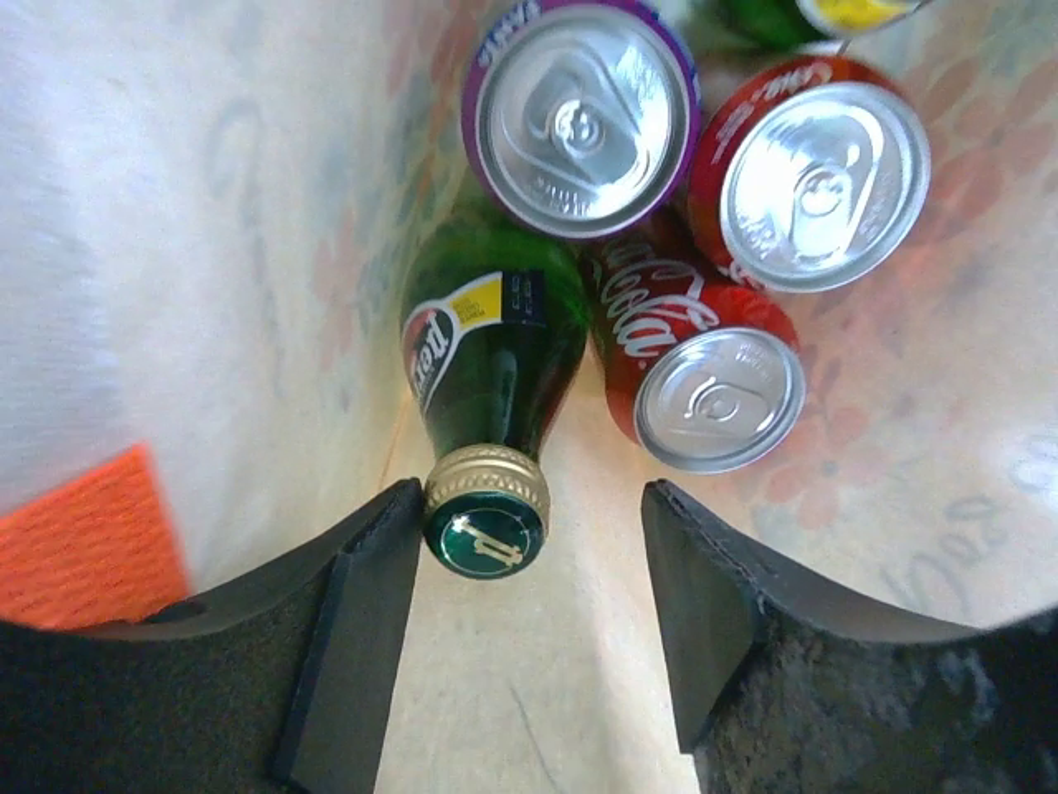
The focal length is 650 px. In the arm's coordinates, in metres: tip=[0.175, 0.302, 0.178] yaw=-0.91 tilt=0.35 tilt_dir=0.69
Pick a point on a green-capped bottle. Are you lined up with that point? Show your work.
Green-capped bottle: pixel (493, 313)
Going straight down, the gripper lands at: (531, 485)
Offset right in the picture ≈ -0.010 m
Offset up in the picture ≈ 0.028 m
Picture right, in the arm's axes = (cos(yaw), sin(yaw)) = (cos(-0.91), sin(-0.91)) = (0.614, -0.790)
Picture up, in the arm's axes = (-sin(yaw), cos(yaw)) = (0.790, 0.614)
Move = offset right · picture right + offset up · picture up = -0.010 · (0.614, -0.790) + 0.028 · (0.790, 0.614) = (0.016, 0.025) m
New position = tip + move = (0.175, 0.302) + (0.016, 0.025) = (0.191, 0.327) m
Distance to move = √(0.016² + 0.025²) = 0.030 m
Lined up (within 0.02 m)? 0.030 ≥ 0.02, so no
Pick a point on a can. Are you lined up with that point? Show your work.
Can: pixel (582, 103)
Going straight down, the gripper lands at: (531, 485)
Offset right in the picture ≈ 0.013 m
Offset up in the picture ≈ 0.076 m
Picture right, in the arm's axes = (cos(yaw), sin(yaw)) = (cos(-0.91), sin(-0.91)) = (0.614, -0.790)
Picture up, in the arm's axes = (-sin(yaw), cos(yaw)) = (0.790, 0.614)
Move = offset right · picture right + offset up · picture up = 0.013 · (0.614, -0.790) + 0.076 · (0.790, 0.614) = (0.068, 0.036) m
New position = tip + move = (0.175, 0.302) + (0.068, 0.036) = (0.243, 0.338) m
Distance to move = √(0.068² + 0.036²) = 0.077 m
Lined up (within 0.02 m)? 0.077 ≥ 0.02, so no
